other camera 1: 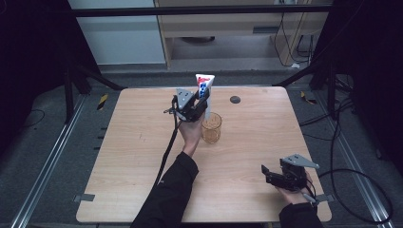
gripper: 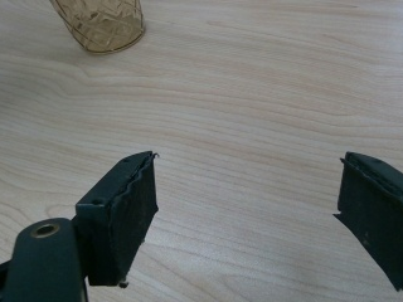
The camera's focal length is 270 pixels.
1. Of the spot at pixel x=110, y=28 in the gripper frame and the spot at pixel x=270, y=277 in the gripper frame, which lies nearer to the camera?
spot at pixel x=270, y=277 in the gripper frame
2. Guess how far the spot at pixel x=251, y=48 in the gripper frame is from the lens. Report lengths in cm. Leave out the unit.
24.5
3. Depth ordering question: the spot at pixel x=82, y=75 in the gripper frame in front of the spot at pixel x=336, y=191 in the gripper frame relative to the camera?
No
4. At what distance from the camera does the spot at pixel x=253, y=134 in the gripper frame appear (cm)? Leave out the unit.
18.8
